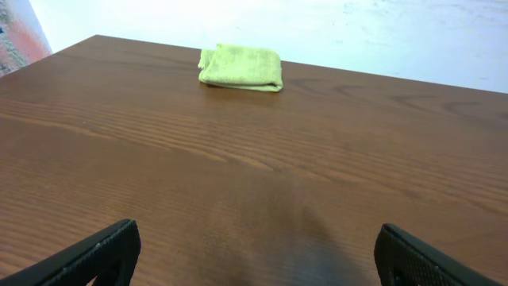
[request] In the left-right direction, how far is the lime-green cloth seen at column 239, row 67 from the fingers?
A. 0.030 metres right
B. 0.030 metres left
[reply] B.
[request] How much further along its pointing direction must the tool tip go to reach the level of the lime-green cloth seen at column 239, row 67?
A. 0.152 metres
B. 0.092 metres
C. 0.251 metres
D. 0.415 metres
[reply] D.
